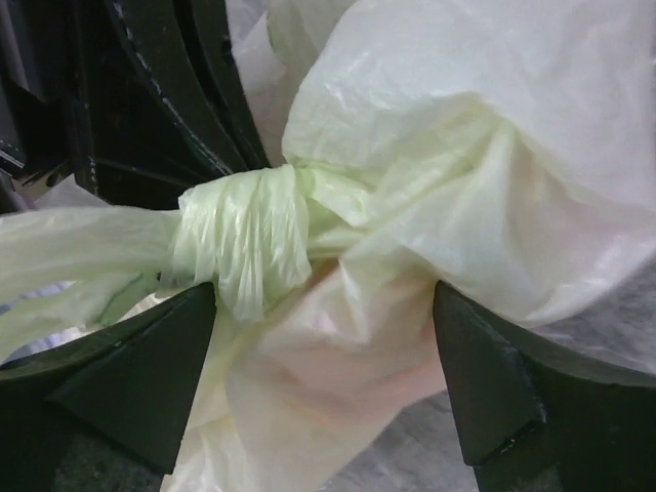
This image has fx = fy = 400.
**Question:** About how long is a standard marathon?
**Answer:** About 42 kilometres

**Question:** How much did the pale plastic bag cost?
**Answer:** I can't tell what the bag cost from this photo.

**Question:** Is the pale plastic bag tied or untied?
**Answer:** Tied

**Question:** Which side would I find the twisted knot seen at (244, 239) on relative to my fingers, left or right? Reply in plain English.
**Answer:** The twisted knot seen at (244, 239)? left.

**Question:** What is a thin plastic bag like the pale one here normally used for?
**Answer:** It is normally used for holding and carrying things such as groceries.

